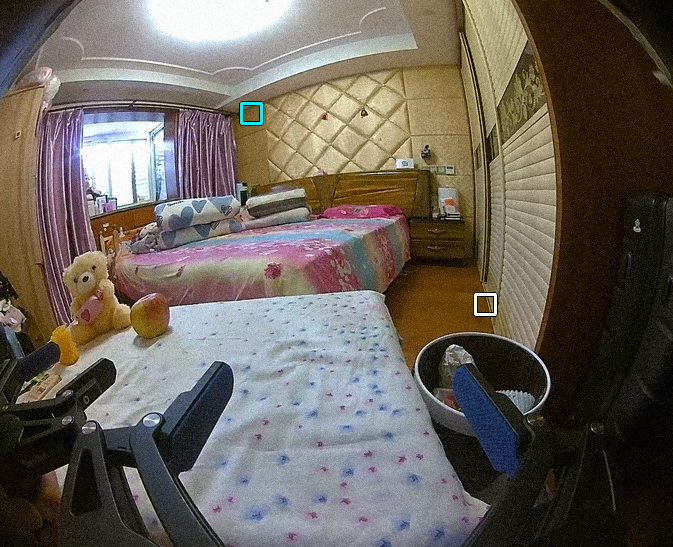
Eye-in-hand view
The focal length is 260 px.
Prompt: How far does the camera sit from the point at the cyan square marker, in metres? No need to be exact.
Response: Estimated at 2.8 m.

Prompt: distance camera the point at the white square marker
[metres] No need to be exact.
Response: I'd say 1.5 m.

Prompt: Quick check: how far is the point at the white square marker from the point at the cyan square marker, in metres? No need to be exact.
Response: approx 3.3 m

